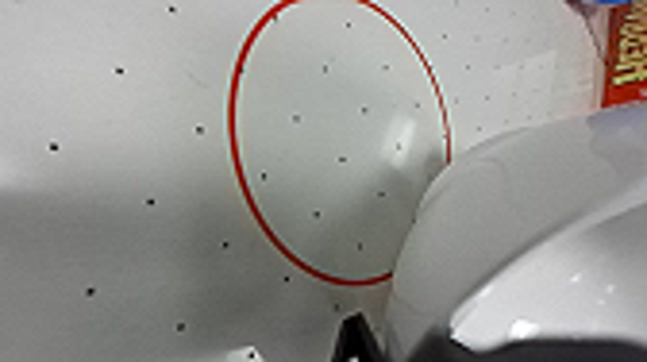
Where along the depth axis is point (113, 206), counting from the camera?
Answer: ~0.097 m
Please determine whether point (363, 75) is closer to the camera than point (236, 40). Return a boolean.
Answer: false
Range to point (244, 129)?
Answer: ~0.120 m
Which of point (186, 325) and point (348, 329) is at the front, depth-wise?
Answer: point (186, 325)
